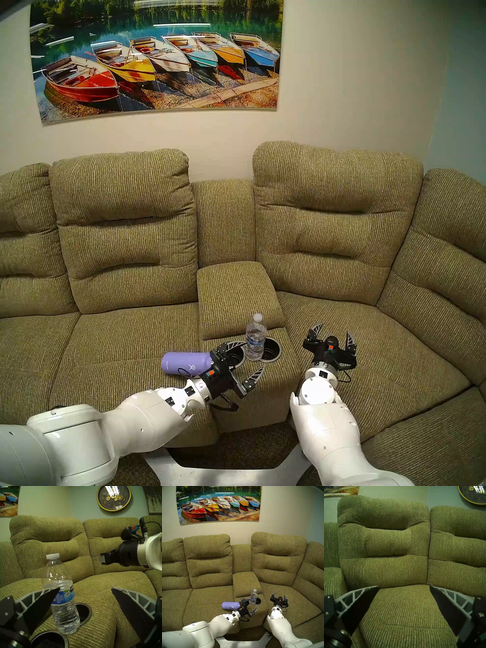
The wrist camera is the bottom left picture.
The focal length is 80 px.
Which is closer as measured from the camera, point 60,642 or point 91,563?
point 60,642

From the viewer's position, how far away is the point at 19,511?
0.78 metres

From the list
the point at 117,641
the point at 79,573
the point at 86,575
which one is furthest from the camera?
the point at 86,575

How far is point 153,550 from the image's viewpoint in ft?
0.47

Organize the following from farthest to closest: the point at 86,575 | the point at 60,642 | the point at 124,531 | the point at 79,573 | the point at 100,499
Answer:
the point at 100,499
the point at 86,575
the point at 79,573
the point at 124,531
the point at 60,642

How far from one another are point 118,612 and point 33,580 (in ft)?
1.45

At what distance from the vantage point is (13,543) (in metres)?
0.56

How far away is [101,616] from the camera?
0.23m

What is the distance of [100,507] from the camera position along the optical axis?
1.30 m

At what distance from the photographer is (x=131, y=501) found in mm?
1030

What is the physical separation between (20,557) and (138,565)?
0.70 metres

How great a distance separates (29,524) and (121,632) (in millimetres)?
885

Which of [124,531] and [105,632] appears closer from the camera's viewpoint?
[105,632]

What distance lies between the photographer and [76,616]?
18.6 centimetres

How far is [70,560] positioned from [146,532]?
0.64 metres

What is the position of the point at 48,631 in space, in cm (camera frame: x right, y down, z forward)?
(-9.1, 18.1, 19.5)

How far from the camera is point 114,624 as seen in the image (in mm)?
230

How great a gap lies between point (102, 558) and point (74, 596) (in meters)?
0.15

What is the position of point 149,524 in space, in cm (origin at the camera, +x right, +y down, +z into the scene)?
(78.6, -49.1, 73.5)

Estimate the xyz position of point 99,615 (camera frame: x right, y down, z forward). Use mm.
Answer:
(55, 150, 232)

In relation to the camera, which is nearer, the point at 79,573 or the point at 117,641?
the point at 117,641

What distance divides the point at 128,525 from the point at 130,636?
1.02 meters

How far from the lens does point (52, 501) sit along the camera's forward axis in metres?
1.17
